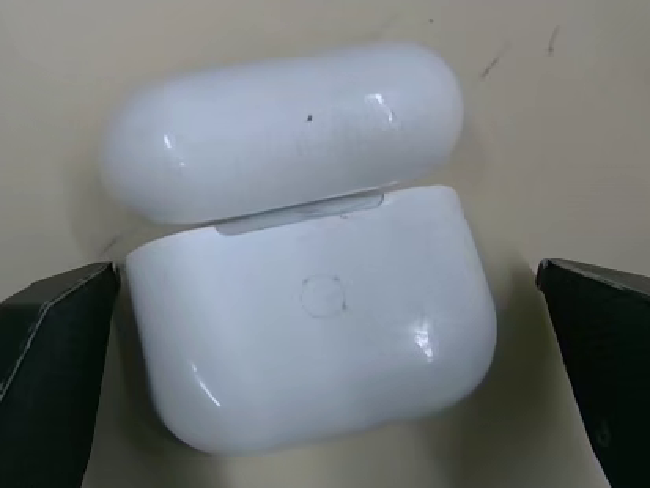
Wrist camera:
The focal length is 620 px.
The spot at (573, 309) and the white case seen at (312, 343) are 38 mm apart.
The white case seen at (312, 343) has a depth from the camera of 82 mm.
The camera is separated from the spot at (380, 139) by 88 mm.
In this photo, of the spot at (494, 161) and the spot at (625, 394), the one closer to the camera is the spot at (625, 394).
